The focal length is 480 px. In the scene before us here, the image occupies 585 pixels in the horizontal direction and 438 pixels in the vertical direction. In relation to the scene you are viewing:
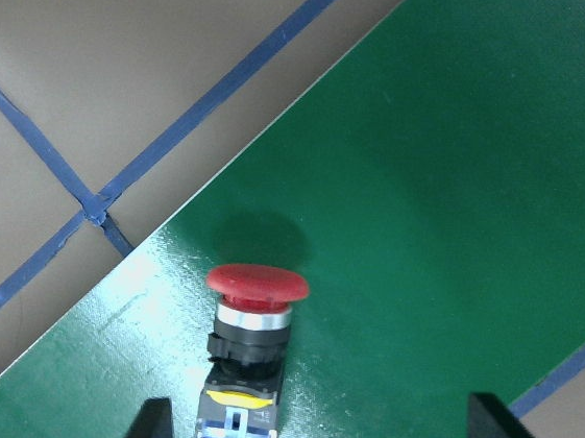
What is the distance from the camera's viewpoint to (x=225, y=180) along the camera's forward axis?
0.19 m

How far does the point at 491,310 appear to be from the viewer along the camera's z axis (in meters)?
0.19

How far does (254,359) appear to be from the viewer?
18.3cm

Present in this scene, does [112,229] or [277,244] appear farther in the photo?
[112,229]

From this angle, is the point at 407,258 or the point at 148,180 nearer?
the point at 407,258

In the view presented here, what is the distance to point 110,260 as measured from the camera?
272 mm

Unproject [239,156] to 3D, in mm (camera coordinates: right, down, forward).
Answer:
(-21, -25, 193)

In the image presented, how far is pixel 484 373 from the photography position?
0.19 m

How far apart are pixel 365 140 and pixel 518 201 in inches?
2.52

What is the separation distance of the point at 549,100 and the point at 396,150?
60 mm

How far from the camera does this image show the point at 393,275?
0.634ft

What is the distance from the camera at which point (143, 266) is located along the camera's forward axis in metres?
0.20

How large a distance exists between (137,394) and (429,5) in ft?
0.65

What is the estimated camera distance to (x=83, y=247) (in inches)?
10.72

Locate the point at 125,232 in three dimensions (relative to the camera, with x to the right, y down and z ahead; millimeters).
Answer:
(-94, 7, 271)

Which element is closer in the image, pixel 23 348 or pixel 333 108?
pixel 333 108

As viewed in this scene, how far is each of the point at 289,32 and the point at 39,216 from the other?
0.17 metres

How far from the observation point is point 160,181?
269mm

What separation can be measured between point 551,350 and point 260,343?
11.4 cm

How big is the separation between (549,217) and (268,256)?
0.11 meters

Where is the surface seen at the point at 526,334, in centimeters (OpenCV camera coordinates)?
(9.2, 4.6, 19.1)
